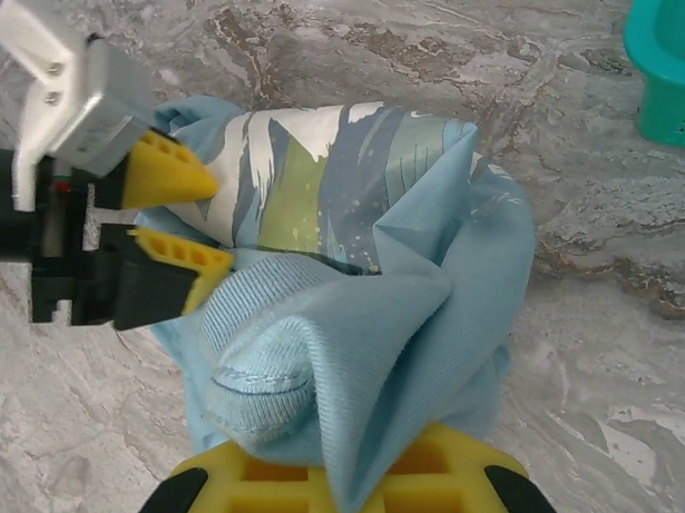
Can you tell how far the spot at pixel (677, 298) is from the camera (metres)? 0.269 m
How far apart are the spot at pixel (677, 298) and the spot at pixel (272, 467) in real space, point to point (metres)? 0.296 m
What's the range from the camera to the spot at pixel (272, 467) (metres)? 0.072 m
